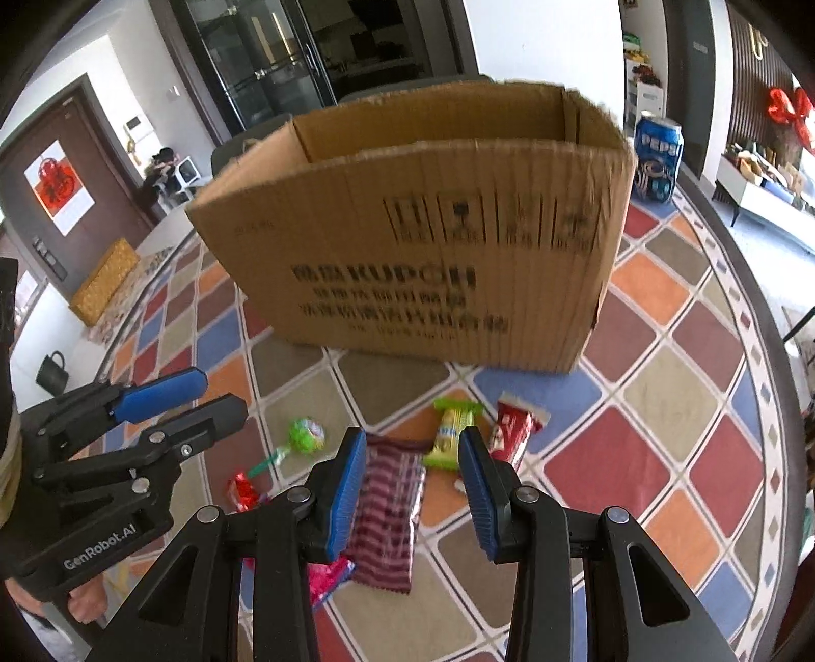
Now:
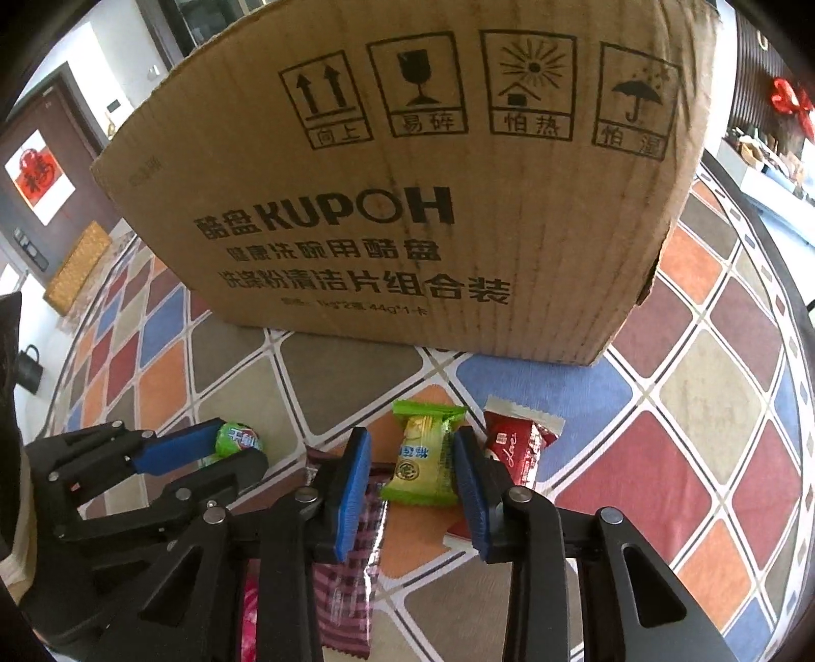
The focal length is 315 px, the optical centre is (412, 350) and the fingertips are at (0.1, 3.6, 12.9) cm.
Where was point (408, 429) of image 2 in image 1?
[444, 416]
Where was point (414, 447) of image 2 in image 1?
[449, 428]
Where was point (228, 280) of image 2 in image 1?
[306, 310]
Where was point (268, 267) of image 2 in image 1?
[345, 304]
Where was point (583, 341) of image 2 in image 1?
[560, 357]
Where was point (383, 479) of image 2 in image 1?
[425, 451]
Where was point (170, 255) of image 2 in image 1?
[258, 288]
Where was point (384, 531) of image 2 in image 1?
[424, 490]
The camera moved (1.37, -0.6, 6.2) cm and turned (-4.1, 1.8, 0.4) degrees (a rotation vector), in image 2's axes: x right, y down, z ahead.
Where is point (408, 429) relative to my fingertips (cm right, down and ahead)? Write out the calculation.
Match in image 1: (444, 416)
Lens distortion: small
With the camera's turn undone = (444, 416) rotated by (4.1, -1.8, -0.4) degrees = (434, 392)
Disparity in y = 392 - 429 = -37 px
Pixels from centre = 392 - 350 = 42 px
Depth = (focal length × move down - pixels from centre × move ahead) / disparity = (315 × (-0.6) - 42 × 6.2) / (-37) = (-189 - 260.4) / (-37) = -449.4 / (-37) = 12.1 cm
Right of the camera = (x - centre x) × depth / focal length = (408 - 412) × 12.1 / 315 = -0.2 cm
Down from the camera = (y - centre y) × depth / focal length = (429 - 350) × 12.1 / 315 = 3.0 cm
Offset = (right, down, depth) - fingertips = (-0.2, 3.0, 12.1) - (0.1, 3.6, 12.9) = (-0.3, -0.6, -0.8) cm
Between the fingers? yes
